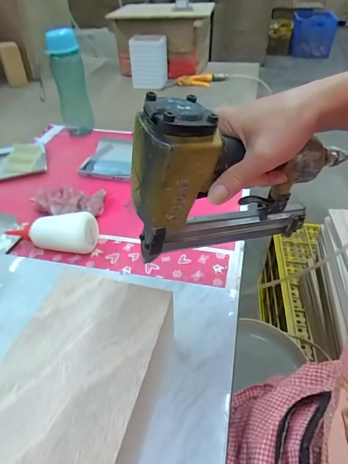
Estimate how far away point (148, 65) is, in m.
1.128
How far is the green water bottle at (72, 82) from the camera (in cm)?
83.0
